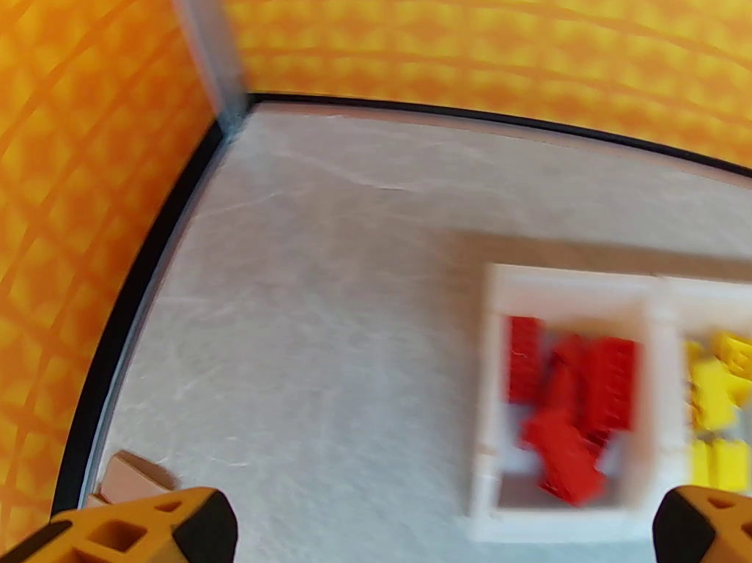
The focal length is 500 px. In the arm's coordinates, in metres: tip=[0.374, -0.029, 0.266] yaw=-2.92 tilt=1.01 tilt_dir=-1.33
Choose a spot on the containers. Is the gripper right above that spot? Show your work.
Containers: pixel (551, 522)
Spot straight below the gripper: (419, 523)
Error right in the image: about 0.083 m
Error up in the image: about -0.005 m
Image right, in the arm's axes = (cos(yaw), sin(yaw)) = (cos(-2.92), sin(-2.92)) = (-0.976, -0.220)
Image up, in the arm's axes = (-sin(yaw), cos(yaw)) = (0.220, -0.976)
Move = error right * image right + error up * image up = 0.083 * (-0.976, -0.220) + (-0.005) * (0.220, -0.976) = (-0.082, -0.013) m
New position = tip + move = (0.374, -0.029) + (-0.082, -0.013) = (0.292, -0.042) m
Length of the move = sqrt((-0.082)^2 + (-0.013)^2) = 0.083 m
Lined up (within 0.02 m)? 0.083 >= 0.02, so no
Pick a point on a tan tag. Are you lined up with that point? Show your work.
Tan tag: pixel (130, 475)
Spot straight below the gripper: (419, 523)
Error right in the image: about -0.233 m
Error up in the image: about 0.015 m
Image right, in the arm's axes = (cos(yaw), sin(yaw)) = (cos(-2.92), sin(-2.92)) = (-0.976, -0.220)
Image up, in the arm's axes = (-sin(yaw), cos(yaw)) = (0.220, -0.976)
Move = error right * image right + error up * image up = -0.233 * (-0.976, -0.220) + 0.015 * (0.220, -0.976) = (0.231, 0.037) m
New position = tip + move = (0.374, -0.029) + (0.231, 0.037) = (0.605, 0.008) m
Length of the move = sqrt(0.231^2 + 0.037^2) = 0.234 m
Lined up (within 0.02 m)? 0.234 >= 0.02, so no
